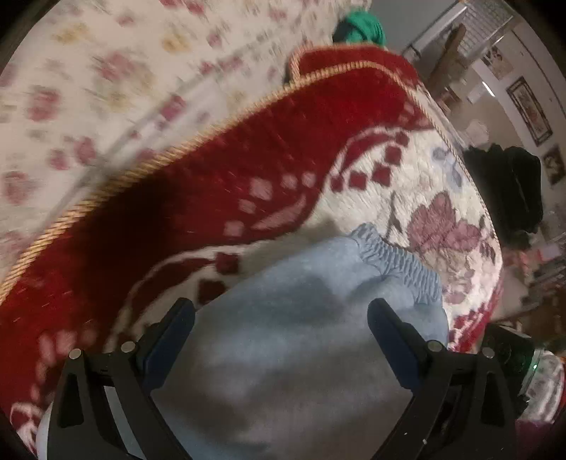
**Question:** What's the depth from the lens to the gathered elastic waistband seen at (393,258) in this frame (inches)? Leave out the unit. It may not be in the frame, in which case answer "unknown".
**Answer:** 7.0

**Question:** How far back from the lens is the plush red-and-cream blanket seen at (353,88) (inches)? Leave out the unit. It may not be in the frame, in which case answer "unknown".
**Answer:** 8.8

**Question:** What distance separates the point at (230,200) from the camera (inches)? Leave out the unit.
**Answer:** 8.2

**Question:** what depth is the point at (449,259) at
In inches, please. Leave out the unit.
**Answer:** 9.5

